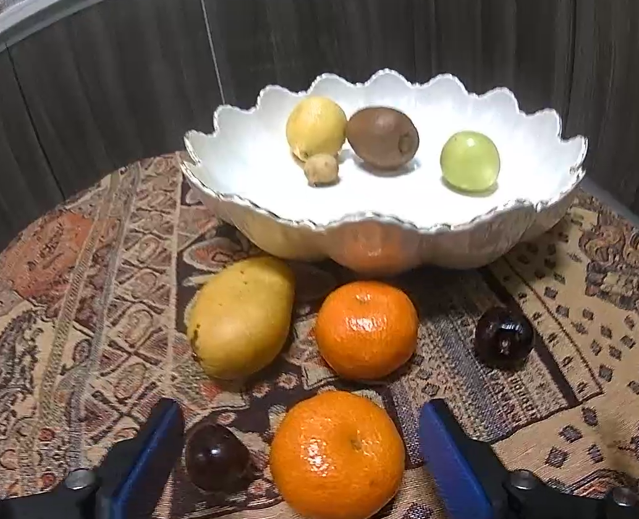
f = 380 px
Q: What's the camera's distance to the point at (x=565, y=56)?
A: 363 mm
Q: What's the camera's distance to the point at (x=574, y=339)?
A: 164 mm
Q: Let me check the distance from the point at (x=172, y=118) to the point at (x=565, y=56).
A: 674 mm
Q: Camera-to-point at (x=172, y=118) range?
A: 672 mm
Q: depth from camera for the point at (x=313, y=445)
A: 106 mm
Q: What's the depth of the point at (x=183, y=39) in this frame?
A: 586 mm
